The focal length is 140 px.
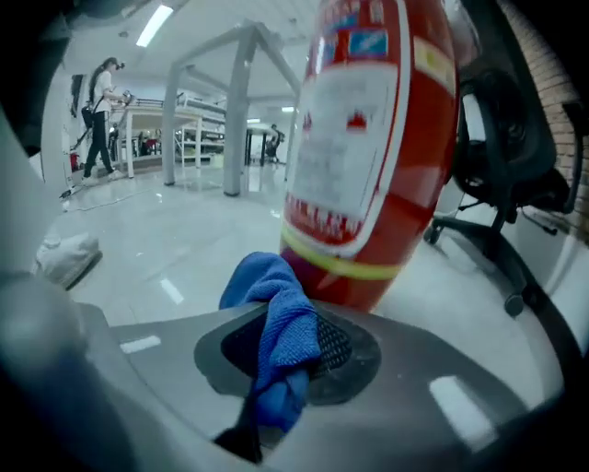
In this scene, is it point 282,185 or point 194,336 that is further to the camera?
point 282,185

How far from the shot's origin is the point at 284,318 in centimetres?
7.4

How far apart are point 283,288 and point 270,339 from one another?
0.114 ft

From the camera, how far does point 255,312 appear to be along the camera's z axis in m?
0.077

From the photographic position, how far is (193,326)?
55 mm

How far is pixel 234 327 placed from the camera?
2.39 inches

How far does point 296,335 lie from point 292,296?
2.4 centimetres

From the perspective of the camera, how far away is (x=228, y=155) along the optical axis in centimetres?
45.7

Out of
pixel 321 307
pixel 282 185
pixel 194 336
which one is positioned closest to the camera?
pixel 194 336

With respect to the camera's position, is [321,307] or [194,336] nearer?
[194,336]

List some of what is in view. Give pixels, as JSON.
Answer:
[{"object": "black office chair", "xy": [515, 138]}]

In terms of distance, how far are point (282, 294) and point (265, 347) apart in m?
0.035

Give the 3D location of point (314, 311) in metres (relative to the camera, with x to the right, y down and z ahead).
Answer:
(0.014, 0.050, 0.079)

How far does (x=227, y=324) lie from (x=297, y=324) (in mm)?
39

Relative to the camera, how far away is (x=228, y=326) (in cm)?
6.0

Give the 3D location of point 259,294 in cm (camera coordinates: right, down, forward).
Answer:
(-2.4, 4.6, 9.5)

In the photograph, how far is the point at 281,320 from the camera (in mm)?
73

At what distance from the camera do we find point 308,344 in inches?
2.49
